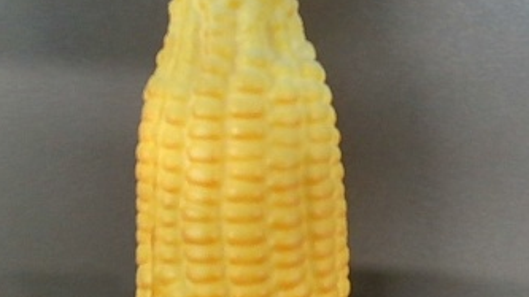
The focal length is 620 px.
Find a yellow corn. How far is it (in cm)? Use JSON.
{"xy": [240, 175], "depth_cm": 11.3}
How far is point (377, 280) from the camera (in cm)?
15.3
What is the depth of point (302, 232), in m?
0.117
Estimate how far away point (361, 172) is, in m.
0.147
